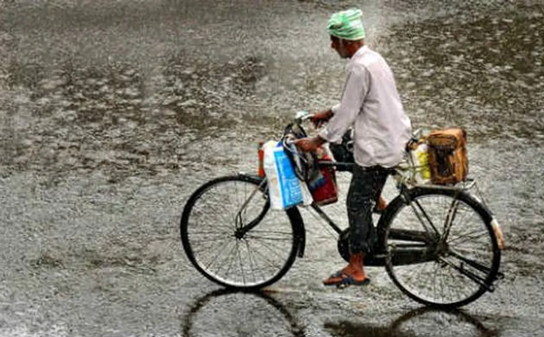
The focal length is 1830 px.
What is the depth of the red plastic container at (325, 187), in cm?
1196.1
